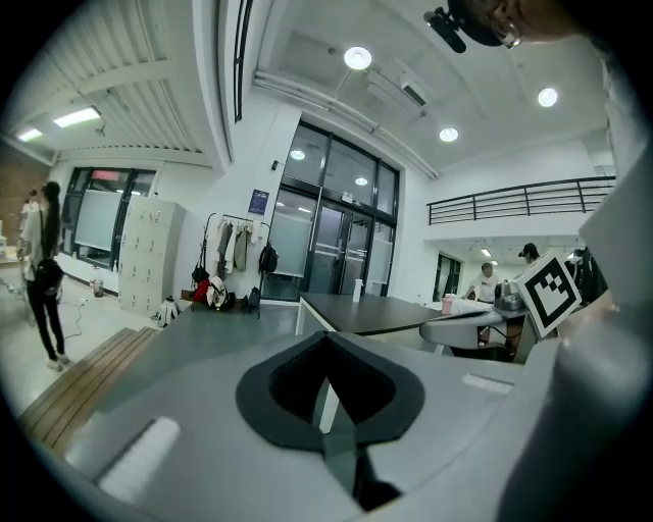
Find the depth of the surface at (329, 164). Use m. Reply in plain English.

The distance from the camera to the surface at (329, 164) is 3.54 meters.

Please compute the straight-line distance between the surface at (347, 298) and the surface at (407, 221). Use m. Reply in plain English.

The Euclidean distance from the surface at (347, 298) to the surface at (407, 221) measures 4.02 meters.

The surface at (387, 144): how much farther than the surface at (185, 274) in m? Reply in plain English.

Seen from the camera, the surface at (387, 144) lies further off than the surface at (185, 274) by about 1.74 meters.

